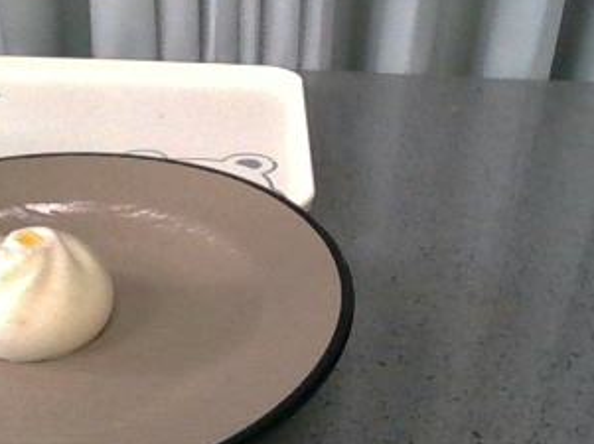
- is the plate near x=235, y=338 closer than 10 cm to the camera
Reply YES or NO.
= NO
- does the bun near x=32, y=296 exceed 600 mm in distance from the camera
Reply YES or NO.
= NO
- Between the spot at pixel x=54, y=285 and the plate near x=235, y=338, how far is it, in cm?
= 6.8
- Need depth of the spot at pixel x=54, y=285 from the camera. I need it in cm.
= 26.5
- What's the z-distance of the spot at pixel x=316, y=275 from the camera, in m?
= 0.294
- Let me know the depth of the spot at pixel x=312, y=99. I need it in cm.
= 63.9
